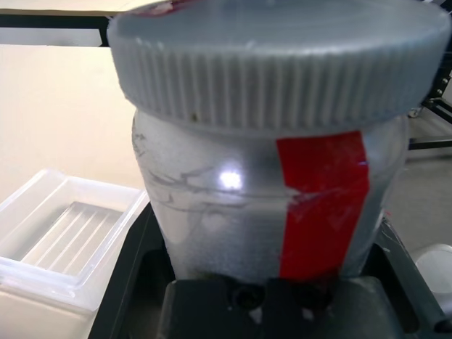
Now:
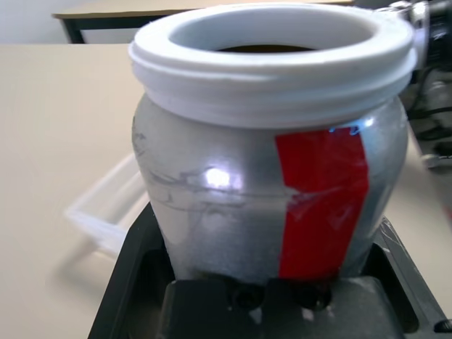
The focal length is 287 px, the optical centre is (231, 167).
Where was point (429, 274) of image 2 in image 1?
hidden
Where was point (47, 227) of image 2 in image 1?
out of view
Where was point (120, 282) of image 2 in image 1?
on the gripper
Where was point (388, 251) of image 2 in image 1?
on the gripper
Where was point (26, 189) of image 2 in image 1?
out of view
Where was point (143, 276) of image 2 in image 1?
on the gripper
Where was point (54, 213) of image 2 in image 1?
out of view
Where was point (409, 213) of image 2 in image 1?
hidden
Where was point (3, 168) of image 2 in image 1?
out of view
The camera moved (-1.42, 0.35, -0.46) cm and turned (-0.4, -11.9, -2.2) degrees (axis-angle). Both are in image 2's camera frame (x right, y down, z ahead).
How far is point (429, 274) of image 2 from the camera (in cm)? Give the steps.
Same point in image 1: hidden, so can't triangulate
Depth ≈ 22.0 cm
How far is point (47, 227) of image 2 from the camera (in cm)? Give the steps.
Same point in image 1: out of view, so can't triangulate
Depth ≈ 27.0 cm
